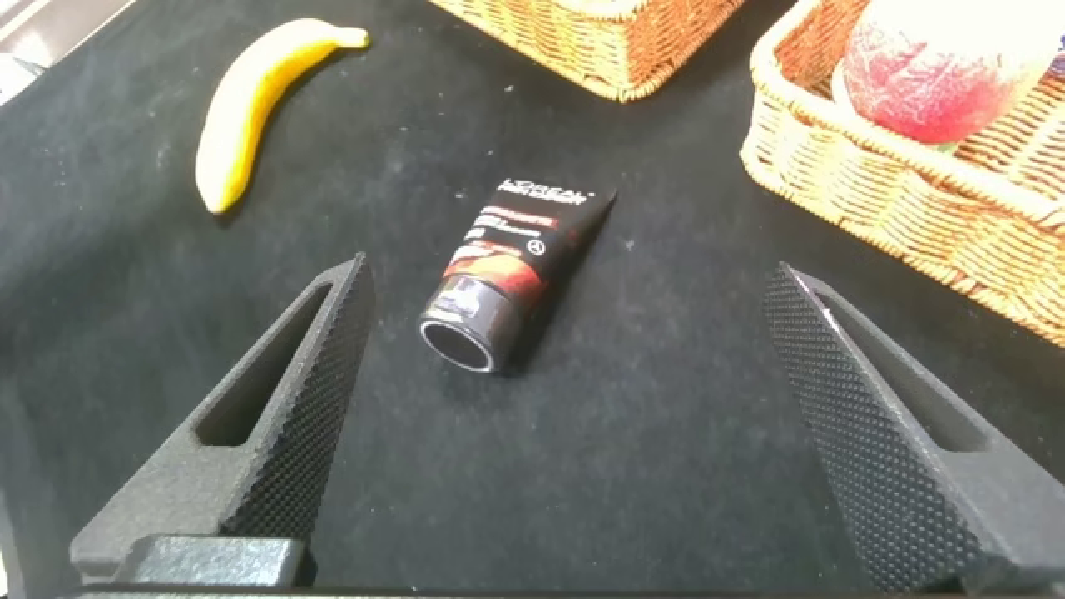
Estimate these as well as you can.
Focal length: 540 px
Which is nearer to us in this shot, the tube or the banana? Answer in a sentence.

The tube and the banana differ in depth, and the closer of them is the tube.

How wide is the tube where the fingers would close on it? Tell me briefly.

The tube has a width of 5.2 cm.

